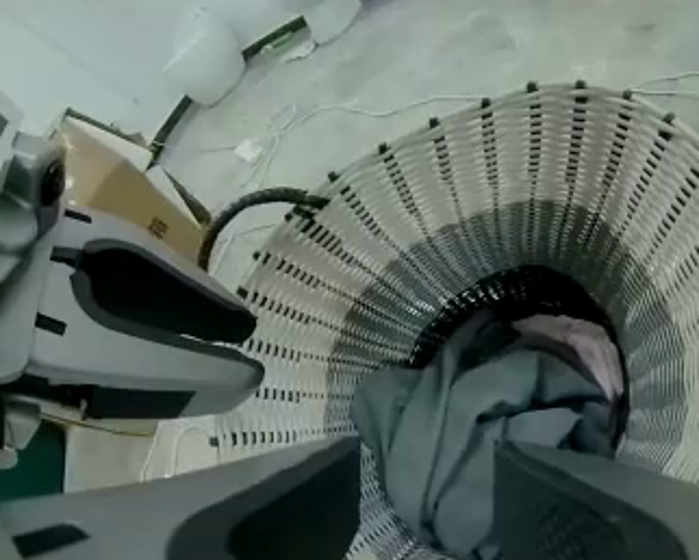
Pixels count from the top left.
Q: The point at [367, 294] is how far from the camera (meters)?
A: about 0.375 m
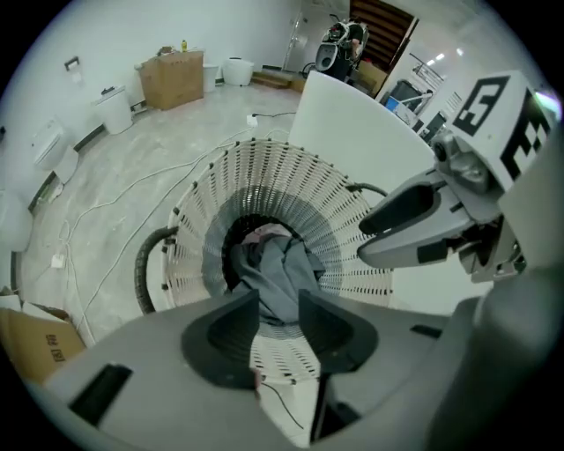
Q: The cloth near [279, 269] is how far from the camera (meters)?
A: about 0.315 m
